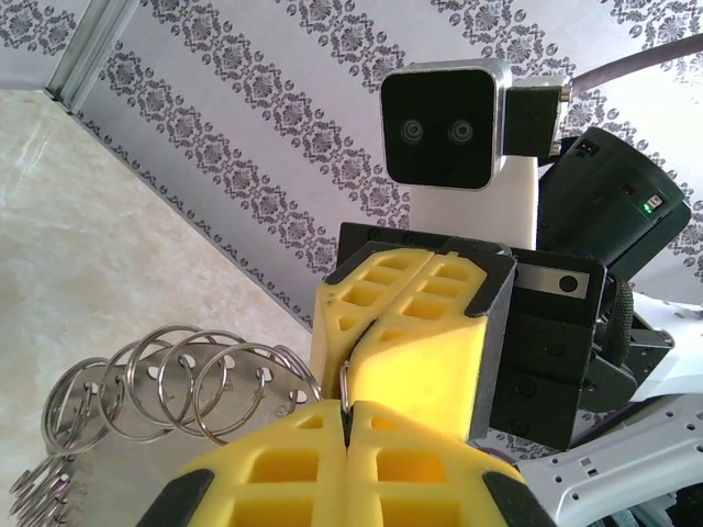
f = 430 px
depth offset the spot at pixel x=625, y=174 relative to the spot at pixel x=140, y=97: -48.1cm.
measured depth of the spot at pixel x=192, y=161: 69.4cm.
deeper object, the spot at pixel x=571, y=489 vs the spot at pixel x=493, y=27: The spot at pixel x=493, y=27.
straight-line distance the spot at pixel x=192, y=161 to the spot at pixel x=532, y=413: 66.3cm.
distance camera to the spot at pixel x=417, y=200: 18.1cm.
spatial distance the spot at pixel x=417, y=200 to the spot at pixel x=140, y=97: 65.3cm.
